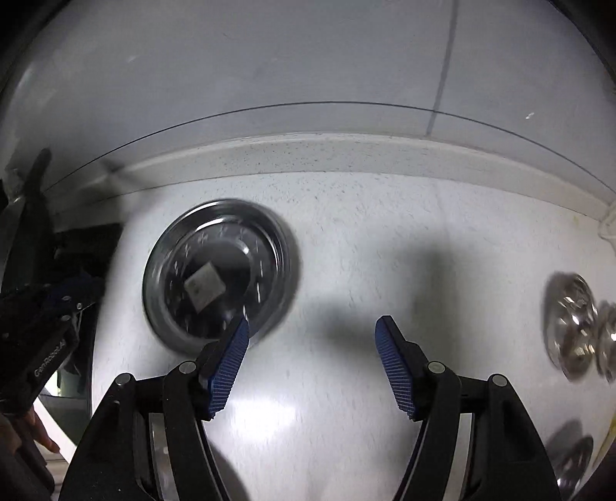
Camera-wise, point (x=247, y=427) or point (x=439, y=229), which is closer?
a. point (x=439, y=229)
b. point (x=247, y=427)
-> b. point (x=247, y=427)
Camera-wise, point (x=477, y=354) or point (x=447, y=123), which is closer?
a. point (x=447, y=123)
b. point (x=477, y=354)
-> b. point (x=477, y=354)
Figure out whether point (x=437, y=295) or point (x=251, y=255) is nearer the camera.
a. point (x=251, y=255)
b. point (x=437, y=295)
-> b. point (x=437, y=295)
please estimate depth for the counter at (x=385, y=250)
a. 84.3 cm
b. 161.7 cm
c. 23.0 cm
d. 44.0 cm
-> c. 23.0 cm
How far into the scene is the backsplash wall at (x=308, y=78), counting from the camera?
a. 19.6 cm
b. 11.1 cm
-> a. 19.6 cm
